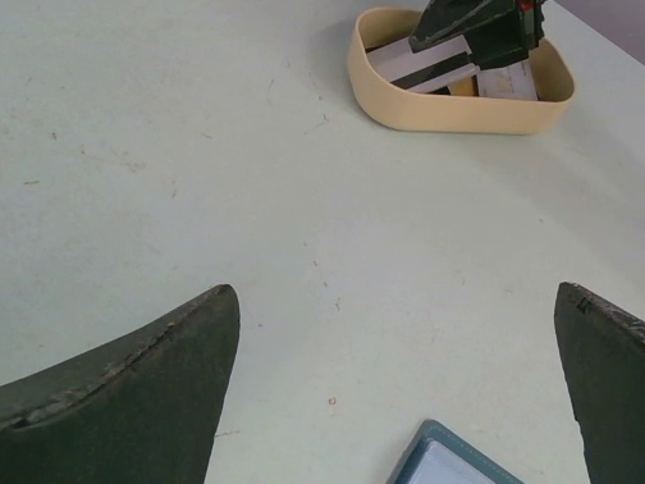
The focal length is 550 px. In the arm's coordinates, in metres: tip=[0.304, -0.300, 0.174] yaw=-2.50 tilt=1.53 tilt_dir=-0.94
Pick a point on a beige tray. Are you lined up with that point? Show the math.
Beige tray: pixel (408, 112)
Spot straight below the gripper: (302, 457)
Offset right in the picture ≈ 0.049 m
Offset up in the picture ≈ 0.243 m
Picture right, in the arm's axes = (cos(yaw), sin(yaw)) = (cos(-2.50), sin(-2.50)) = (-0.801, -0.598)
Picture up, in the arm's axes = (-sin(yaw), cos(yaw)) = (0.598, -0.801)
Move = offset right × picture right + offset up × picture up = 0.049 × (-0.801, -0.598) + 0.243 × (0.598, -0.801) = (0.106, -0.224) m
Target = tip + move = (0.304, -0.300) + (0.106, -0.224) = (0.410, -0.524) m
Length of the move = √(0.106² + (-0.224)²) = 0.248 m
Lined up (within 0.02 m)? 0.248 ≥ 0.02, so no
